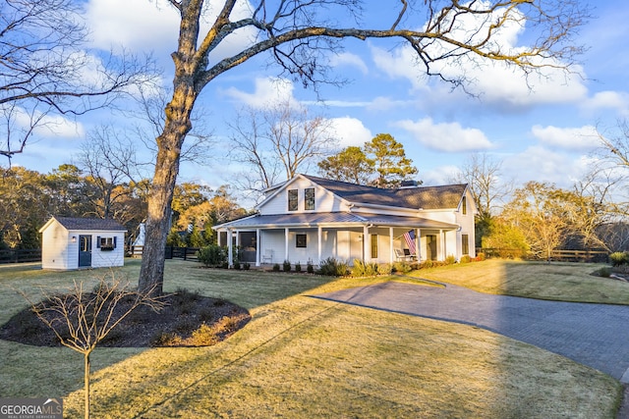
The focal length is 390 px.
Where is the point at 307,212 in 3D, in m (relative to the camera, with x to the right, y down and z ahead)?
(-0.45, 0.18, 23.70)

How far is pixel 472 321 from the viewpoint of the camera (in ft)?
31.9

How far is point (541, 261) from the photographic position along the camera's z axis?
2803cm

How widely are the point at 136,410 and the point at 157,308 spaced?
12.0ft

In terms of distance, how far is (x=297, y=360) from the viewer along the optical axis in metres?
5.88

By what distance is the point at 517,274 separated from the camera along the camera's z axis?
20578mm

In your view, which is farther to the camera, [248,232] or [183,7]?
[248,232]

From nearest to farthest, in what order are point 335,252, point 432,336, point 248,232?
point 432,336 → point 335,252 → point 248,232

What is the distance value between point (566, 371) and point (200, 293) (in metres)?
8.78

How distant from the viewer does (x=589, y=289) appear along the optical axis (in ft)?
50.1

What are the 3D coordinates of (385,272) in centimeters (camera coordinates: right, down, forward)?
(339, 299, 1859)

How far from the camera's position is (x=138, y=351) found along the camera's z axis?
235 inches

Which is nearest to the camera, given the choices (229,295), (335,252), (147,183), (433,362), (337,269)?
(433,362)

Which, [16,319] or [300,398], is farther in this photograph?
[16,319]

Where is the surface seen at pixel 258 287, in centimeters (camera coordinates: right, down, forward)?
(-199, 278, 1401)

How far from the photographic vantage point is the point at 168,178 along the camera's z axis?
8.28 metres

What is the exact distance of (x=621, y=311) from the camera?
11.6 meters

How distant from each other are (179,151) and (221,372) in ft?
16.2

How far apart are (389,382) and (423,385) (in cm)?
43

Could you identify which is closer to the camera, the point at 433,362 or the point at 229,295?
the point at 433,362

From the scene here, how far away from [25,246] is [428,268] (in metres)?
28.0

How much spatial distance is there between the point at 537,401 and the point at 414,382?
1436 mm

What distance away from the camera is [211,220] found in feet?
111
